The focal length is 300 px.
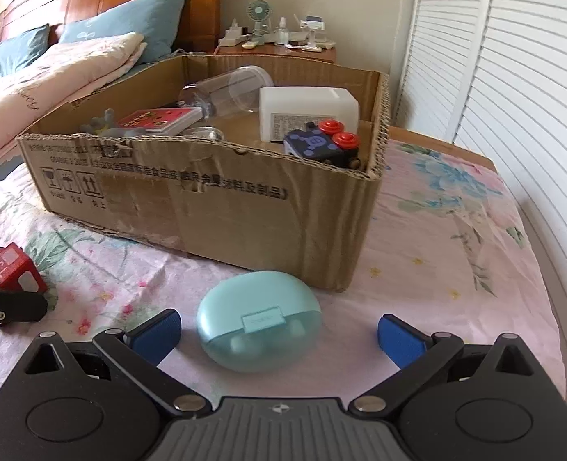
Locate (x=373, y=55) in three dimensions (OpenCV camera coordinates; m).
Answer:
(0.418, -0.816, 1.214)

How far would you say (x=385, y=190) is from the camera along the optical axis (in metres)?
0.245

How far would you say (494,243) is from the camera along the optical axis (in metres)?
0.200

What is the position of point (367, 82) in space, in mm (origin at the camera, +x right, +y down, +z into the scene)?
(91, -162, 298)

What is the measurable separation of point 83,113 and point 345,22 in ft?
4.319

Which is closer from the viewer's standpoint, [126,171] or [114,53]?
[126,171]

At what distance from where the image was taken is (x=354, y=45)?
1.197m

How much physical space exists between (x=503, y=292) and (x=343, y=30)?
4.521 ft

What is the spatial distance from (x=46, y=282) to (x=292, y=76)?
0.312m

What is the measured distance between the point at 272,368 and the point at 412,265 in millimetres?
110

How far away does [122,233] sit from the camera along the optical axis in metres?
0.183

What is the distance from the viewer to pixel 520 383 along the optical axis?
50 mm

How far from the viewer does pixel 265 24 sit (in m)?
1.113

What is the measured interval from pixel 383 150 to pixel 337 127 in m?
0.082

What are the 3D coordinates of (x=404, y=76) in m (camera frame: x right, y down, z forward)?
(0.542, -0.697, 1.177)

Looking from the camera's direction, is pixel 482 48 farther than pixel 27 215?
Yes

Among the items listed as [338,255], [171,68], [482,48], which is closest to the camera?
[338,255]

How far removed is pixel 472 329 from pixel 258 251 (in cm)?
13.0

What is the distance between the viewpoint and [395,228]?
0.211 m

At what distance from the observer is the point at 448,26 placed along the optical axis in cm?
66.2

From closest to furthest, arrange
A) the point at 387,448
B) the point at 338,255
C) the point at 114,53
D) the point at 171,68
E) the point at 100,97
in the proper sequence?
the point at 387,448 < the point at 338,255 < the point at 100,97 < the point at 171,68 < the point at 114,53

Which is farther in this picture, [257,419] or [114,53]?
[114,53]

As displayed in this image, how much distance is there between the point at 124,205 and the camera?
6.46 inches
